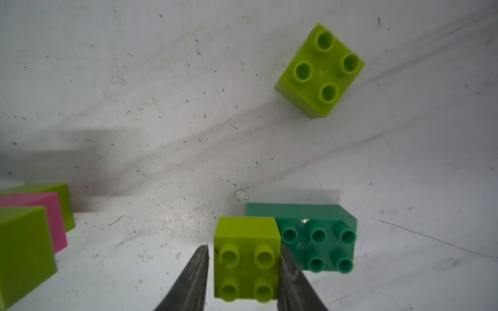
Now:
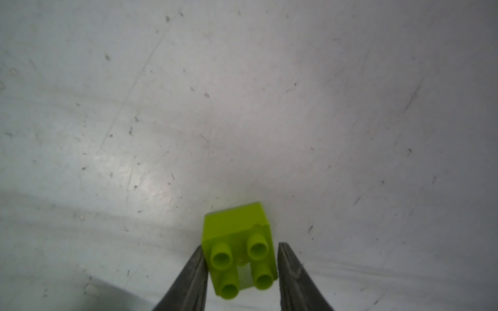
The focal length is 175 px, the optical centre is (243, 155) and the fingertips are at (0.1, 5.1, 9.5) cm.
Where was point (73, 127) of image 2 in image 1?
[167, 77]
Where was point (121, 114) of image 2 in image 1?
[187, 46]
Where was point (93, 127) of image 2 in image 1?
[177, 67]
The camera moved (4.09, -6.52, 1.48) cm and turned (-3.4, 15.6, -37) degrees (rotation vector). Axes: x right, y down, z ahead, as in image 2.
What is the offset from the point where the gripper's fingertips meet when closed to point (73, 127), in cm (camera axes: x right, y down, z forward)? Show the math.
Match in image 1: (167, 77)
Lens distortion: small
With the camera's turn undone = (167, 77) rotated by (3.4, -15.6, 37) degrees = (183, 2)
Parallax in y = 2 - 127 = -125 px
Pixels from centre = 2 - 155 = -153 px
Depth = (focal length · move down - pixels from centre · move ahead) / parallax = (175 · (-6.52) - (-153) · 1.48) / (-125) = (-1141 - (-226.44)) / (-125) = -914.56 / (-125) = 7.3 cm
Right of the camera = (x - centre x) · depth / focal length = (73 - 243) · 7.3 / 175 = -7.1 cm
Down from the camera = (y - centre y) · depth / focal length = (127 - 155) · 7.3 / 175 = -1.2 cm
Offset = (right, down, depth) - fingertips = (-7.1, -1.2, 7.3) - (0.1, 5.1, 9.5) = (-7.2, -6.3, -2.2) cm
Between the fingers? no
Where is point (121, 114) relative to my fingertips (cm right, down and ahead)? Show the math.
Match in image 1: (187, 46)
Lens distortion: small
With the camera's turn undone = (187, 46) rotated by (3.4, -15.6, 37) degrees = (223, -6)
Parallax in y = -6 - 114 = -120 px
Pixels from centre = -6 - 155 = -161 px
Depth = (focal length · move down - pixels from centre · move ahead) / parallax = (175 · (-6.52) - (-161) · 1.48) / (-120) = (-1141 - (-238.28)) / (-120) = -902.72 / (-120) = 7.5 cm
Right of the camera ≈ -5.3 cm
Down from the camera ≈ -1.6 cm
Offset = (right, down, depth) - fingertips = (-5.3, -1.6, 7.5) - (0.1, 5.1, 9.5) = (-5.4, -6.7, -2.0) cm
Between the fingers? no
